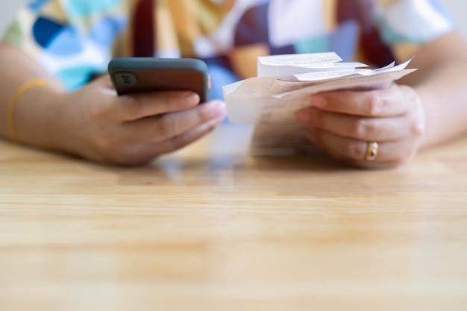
Prompt: how far apart the yellow bracelet at pixel (14, 101) and the smartphone at pixel (160, 75)
A. 0.21 m B. 0.12 m
Response: A

Prompt: Which is at less depth: the yellow bracelet at pixel (14, 101) or the smartphone at pixel (160, 75)?
A. the smartphone B. the yellow bracelet
Response: A

Prompt: Is the point at (436, 101) in front of the point at (340, 73), as seen from the camera?
A. No B. Yes
Response: A

